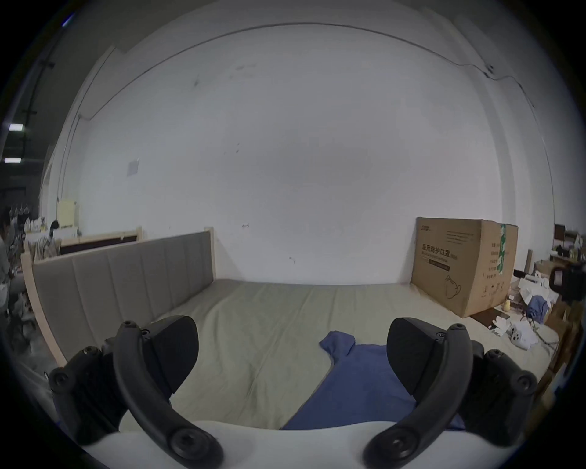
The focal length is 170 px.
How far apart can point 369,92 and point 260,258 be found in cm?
156.8

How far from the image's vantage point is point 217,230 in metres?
1.205

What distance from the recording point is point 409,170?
1.040 m

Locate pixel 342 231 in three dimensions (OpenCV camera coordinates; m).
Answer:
(0.330, -0.022, 1.142)

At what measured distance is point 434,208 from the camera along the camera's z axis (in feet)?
3.453

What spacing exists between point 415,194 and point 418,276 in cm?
60.1

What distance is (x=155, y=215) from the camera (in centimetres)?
122.5

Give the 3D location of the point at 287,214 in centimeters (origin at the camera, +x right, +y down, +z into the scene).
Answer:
(-4.1, -14.1, 116.0)

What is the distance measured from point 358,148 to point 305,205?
0.561m

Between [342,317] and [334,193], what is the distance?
0.773 metres

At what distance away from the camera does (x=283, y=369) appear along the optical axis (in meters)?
0.420

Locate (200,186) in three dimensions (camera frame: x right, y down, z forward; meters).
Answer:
(-0.713, -0.377, 1.177)

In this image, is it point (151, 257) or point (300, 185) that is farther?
point (300, 185)

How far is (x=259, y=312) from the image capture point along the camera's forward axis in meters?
0.771

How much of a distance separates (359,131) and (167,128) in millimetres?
1670

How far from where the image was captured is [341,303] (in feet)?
2.866

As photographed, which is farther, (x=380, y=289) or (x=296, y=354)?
(x=380, y=289)

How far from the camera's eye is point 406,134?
100.0cm

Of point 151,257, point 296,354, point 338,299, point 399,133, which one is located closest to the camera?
point 296,354

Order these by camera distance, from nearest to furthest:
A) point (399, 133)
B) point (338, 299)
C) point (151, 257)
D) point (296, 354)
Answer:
point (296, 354) → point (151, 257) → point (338, 299) → point (399, 133)

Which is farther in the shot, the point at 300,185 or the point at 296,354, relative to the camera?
the point at 300,185

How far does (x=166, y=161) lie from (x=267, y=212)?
3.478 feet

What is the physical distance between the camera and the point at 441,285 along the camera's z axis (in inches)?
29.63
